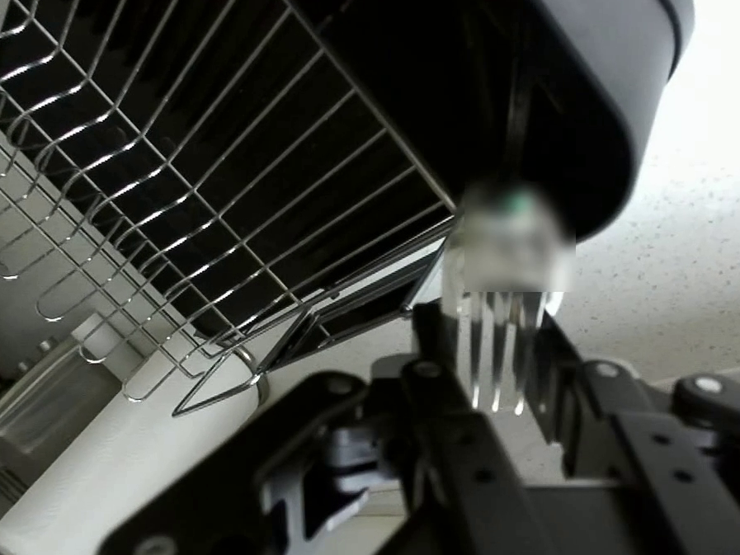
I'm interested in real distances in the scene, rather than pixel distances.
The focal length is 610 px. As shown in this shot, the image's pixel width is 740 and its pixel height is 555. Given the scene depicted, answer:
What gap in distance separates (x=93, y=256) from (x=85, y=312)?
32.9 centimetres

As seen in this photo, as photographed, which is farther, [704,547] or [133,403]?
[133,403]

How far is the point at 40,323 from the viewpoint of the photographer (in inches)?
37.59

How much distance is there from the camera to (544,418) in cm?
14.3

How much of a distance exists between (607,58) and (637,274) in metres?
0.273

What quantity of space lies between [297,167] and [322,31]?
18.8 centimetres

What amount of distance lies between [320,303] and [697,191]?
0.847 ft

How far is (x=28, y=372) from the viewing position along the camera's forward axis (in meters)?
0.818

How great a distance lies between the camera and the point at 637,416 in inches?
4.09

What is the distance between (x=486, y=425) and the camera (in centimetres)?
10.0

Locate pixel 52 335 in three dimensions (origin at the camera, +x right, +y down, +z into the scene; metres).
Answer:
(-0.502, 0.092, 0.956)

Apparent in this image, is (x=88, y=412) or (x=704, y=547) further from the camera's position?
(x=88, y=412)

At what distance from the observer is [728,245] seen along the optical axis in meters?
0.367

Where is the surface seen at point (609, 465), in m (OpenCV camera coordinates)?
(0.040, 0.032, 0.102)

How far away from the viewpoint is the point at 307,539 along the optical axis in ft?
0.353

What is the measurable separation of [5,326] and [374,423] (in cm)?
110.3

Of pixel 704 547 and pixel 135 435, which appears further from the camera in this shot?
pixel 135 435

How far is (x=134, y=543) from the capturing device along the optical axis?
0.263ft

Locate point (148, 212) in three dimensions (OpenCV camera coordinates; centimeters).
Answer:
(-17.2, -5.1, 47.1)

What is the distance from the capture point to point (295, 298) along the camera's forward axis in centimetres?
45.6

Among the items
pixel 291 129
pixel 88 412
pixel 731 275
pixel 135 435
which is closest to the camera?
pixel 291 129

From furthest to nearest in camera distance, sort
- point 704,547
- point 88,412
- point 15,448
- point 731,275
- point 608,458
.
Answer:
point 88,412 → point 15,448 → point 731,275 → point 608,458 → point 704,547
